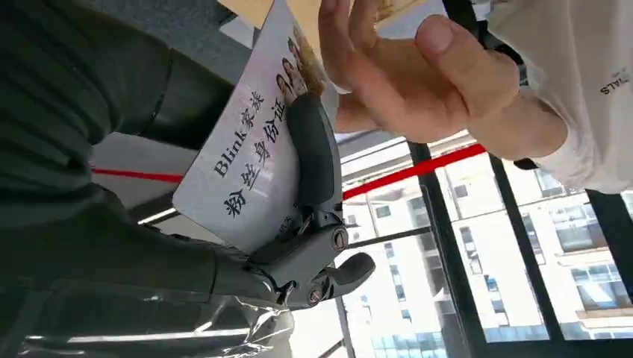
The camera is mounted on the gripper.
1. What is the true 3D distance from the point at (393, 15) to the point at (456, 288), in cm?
Around 333.8 cm.
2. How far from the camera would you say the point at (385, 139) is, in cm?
Somewhere near 366.6 cm.
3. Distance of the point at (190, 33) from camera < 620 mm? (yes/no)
no
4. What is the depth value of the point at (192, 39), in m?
The depth is 1.578 m.
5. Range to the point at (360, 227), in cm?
Close to 430.4 cm.
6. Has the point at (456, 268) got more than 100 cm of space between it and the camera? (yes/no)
yes
